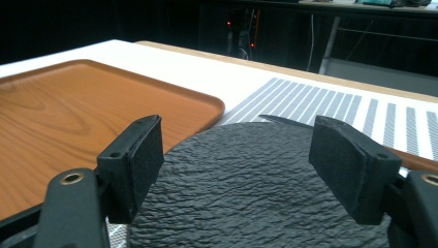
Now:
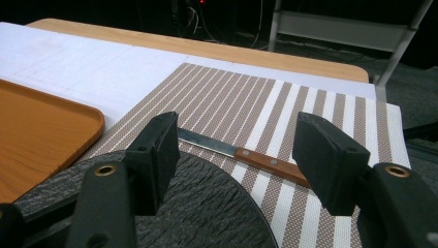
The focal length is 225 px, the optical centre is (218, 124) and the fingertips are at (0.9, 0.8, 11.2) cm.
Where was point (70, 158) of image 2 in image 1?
[202, 127]
